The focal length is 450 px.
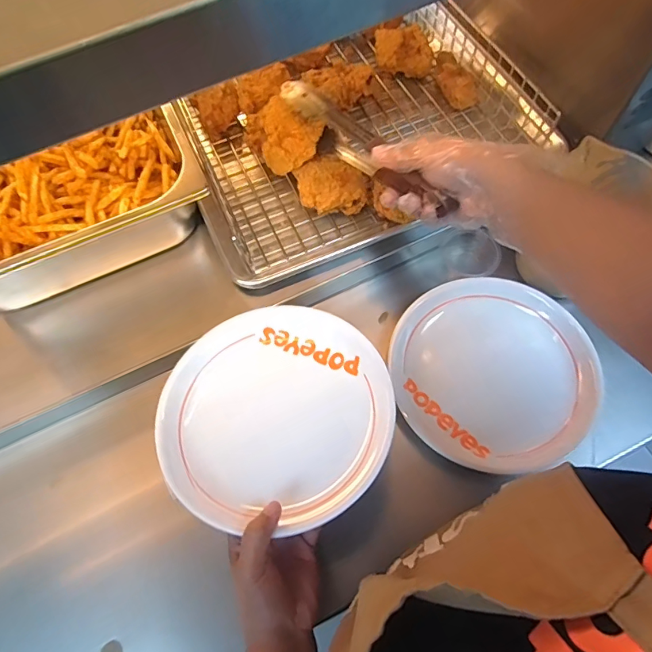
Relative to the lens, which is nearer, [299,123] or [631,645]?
[631,645]

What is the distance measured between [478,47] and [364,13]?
282mm

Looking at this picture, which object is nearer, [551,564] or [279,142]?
[551,564]

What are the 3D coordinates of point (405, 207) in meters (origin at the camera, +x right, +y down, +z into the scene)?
(0.078, -0.116, 0.446)

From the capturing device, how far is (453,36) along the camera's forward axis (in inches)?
25.81

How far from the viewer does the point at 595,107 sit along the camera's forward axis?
567 millimetres

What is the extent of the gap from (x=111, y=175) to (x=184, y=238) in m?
0.13

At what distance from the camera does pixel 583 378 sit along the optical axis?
47.6cm

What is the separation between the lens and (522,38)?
0.59 metres

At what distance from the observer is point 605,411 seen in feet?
1.61

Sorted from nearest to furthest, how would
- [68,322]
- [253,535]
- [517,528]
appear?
[517,528]
[253,535]
[68,322]

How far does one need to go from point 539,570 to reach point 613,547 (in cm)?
3.8

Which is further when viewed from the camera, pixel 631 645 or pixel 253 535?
pixel 253 535

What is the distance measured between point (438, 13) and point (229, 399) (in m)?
0.64

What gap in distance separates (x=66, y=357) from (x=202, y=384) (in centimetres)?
24.4

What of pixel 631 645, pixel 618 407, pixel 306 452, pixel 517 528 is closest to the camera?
pixel 631 645

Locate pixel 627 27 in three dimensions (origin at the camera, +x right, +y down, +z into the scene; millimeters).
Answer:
(334, -330, 501)

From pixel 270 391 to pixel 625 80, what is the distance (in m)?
0.54

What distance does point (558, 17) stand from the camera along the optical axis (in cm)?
55.0

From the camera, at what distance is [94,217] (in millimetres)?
548

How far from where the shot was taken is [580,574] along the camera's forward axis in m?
0.21

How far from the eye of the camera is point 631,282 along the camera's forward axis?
1.016ft

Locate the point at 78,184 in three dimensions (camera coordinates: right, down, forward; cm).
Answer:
(-30.8, -17.6, 56.3)
